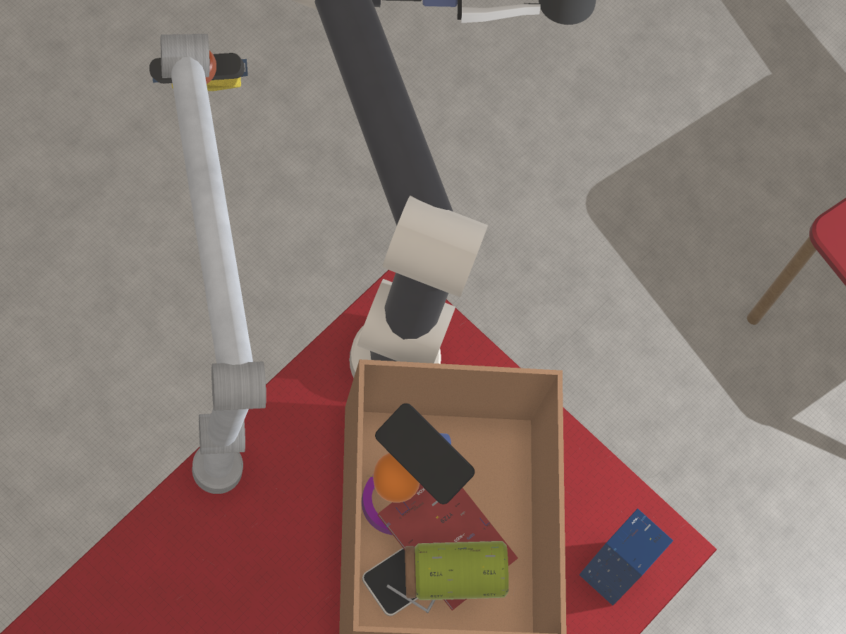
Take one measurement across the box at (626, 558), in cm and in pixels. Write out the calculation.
Physical size ≈ 6.7 cm
Edges: (608, 541), (643, 573)
Size in the image = √((643 - 608)² + (573 - 541)²) = 47 px
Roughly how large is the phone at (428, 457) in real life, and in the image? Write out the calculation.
Physical size ≈ 14.9 cm
Edges: (389, 418), (460, 489)
Size in the image = √((460 - 389)² + (489 - 418)²) = 100 px
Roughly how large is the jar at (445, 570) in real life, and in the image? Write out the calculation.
Physical size ≈ 14.9 cm
Edges: (405, 572), (507, 569)
Size in the image = √((507 - 405)² + (572 - 569)²) = 102 px
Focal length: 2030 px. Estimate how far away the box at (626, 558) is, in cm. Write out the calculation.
Depth = focal length × physical size / size in the image = 2030 × 6.7 / 47 = 289.4 cm
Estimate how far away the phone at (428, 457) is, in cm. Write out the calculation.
Depth = focal length × physical size / size in the image = 2030 × 14.9 / 100 = 302.5 cm
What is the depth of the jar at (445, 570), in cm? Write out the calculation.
Depth = focal length × physical size / size in the image = 2030 × 14.9 / 102 = 296.5 cm
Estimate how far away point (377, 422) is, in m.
3.147
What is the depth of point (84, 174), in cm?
416.8
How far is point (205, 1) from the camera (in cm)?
434.8
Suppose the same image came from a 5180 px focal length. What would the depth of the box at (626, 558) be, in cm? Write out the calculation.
Depth = focal length × physical size / size in the image = 5180 × 6.7 / 47 = 738.4 cm
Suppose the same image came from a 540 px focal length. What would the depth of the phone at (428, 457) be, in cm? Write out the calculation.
Depth = focal length × physical size / size in the image = 540 × 14.9 / 100 = 80.5 cm
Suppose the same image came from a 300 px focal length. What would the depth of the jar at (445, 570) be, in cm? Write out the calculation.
Depth = focal length × physical size / size in the image = 300 × 14.9 / 102 = 43.8 cm
